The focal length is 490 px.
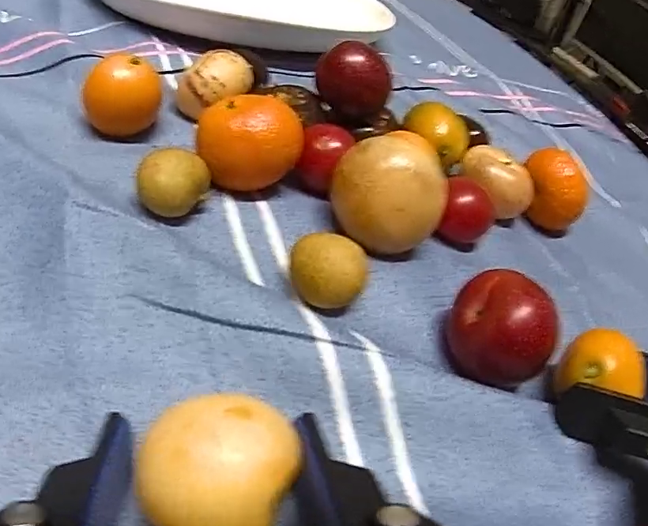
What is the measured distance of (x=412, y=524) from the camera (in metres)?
0.08

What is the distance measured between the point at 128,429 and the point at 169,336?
3.5 centimetres

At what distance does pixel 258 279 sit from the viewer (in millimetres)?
174

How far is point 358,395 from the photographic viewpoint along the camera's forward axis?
5.39 inches

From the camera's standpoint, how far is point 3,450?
0.10 meters

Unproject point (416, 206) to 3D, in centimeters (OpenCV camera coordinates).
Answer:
(3.5, -2.1, 18.2)

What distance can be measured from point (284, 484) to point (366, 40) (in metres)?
0.32

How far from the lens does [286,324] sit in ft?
0.47

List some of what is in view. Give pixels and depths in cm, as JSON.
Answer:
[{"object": "pale yellow fruit", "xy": [216, 475], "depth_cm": 9.0}]

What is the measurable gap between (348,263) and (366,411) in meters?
0.05

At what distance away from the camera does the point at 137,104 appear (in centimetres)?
19.5

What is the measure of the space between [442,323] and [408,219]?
0.137 feet

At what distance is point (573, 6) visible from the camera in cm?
139.1

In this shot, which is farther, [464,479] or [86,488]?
[464,479]

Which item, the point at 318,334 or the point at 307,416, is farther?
the point at 318,334

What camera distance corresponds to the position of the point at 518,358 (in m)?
0.15

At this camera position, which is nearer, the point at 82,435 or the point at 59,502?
the point at 59,502

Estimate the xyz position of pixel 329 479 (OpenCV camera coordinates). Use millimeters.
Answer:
(3, 44, 93)
